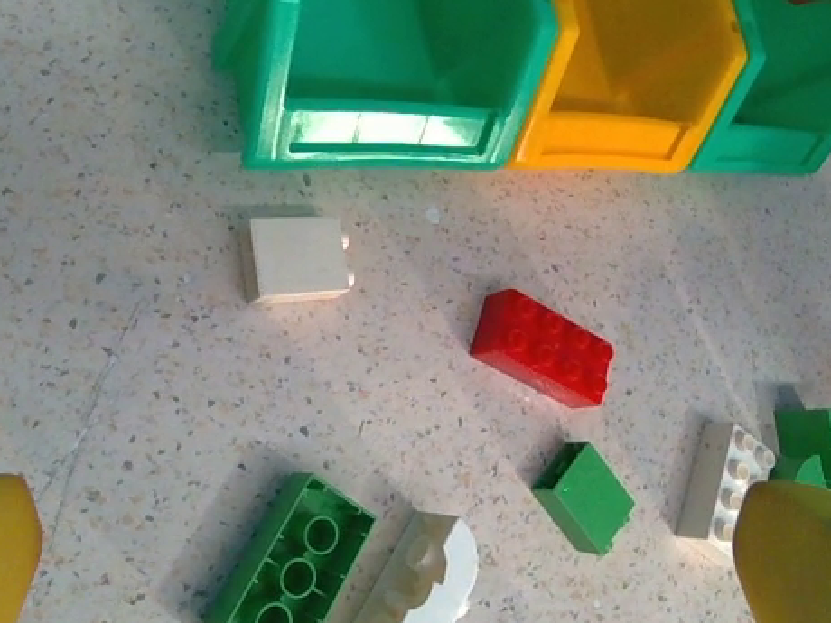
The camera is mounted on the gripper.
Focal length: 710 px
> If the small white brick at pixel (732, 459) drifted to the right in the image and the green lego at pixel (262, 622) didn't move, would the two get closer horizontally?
no
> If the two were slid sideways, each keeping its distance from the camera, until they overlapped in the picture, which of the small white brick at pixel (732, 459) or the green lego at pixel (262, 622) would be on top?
the green lego
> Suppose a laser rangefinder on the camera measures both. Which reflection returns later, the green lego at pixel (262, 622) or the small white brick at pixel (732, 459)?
the small white brick
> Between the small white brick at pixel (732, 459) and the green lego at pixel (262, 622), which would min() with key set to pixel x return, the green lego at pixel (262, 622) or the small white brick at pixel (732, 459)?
the green lego
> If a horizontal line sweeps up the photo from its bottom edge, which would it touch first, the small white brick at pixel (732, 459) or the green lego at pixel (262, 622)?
the green lego
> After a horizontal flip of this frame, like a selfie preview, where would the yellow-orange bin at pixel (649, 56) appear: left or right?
left
